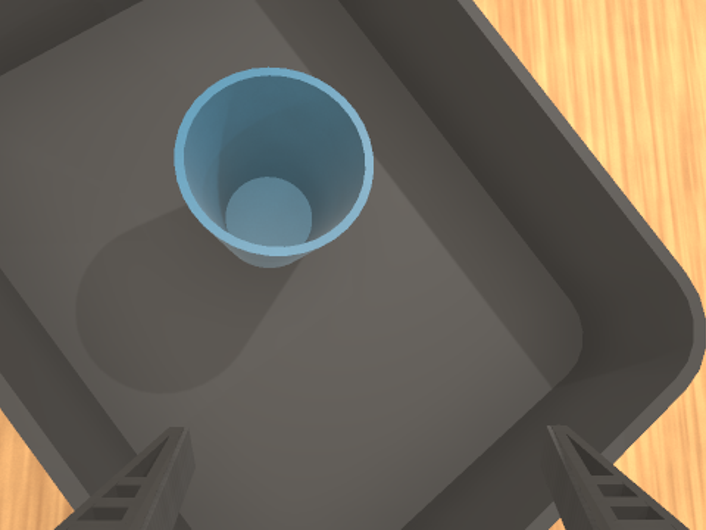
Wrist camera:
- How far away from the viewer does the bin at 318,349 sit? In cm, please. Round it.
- approximately 26 cm
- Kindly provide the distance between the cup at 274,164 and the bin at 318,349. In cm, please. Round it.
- approximately 9 cm
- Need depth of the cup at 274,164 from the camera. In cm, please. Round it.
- approximately 25 cm
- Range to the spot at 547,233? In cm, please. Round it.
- approximately 26 cm
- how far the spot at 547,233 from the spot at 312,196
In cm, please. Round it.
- approximately 11 cm
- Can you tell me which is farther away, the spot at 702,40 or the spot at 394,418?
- the spot at 702,40
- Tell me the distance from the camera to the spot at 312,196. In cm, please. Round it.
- approximately 26 cm
